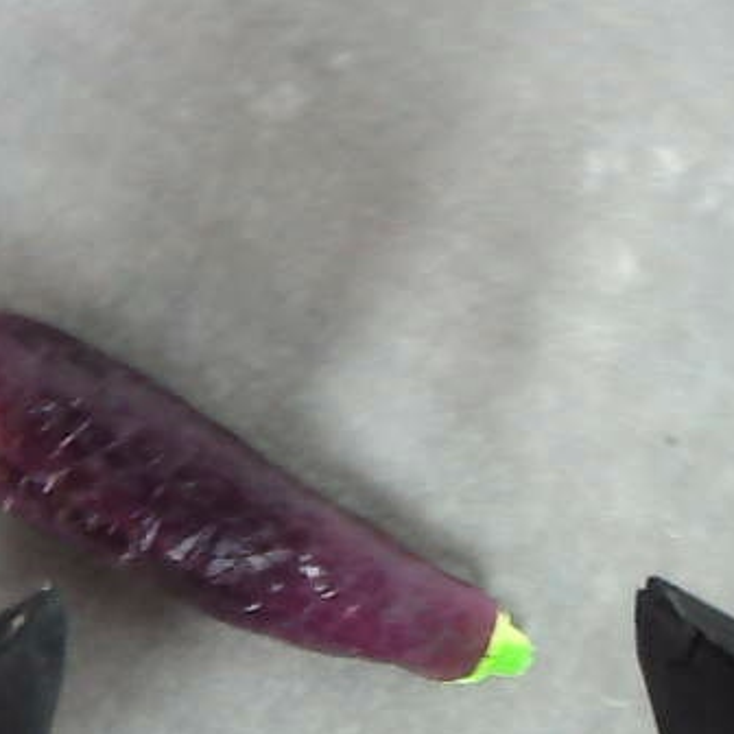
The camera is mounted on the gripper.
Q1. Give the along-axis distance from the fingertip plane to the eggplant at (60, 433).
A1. 7.6 cm.

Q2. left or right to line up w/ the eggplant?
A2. Left.

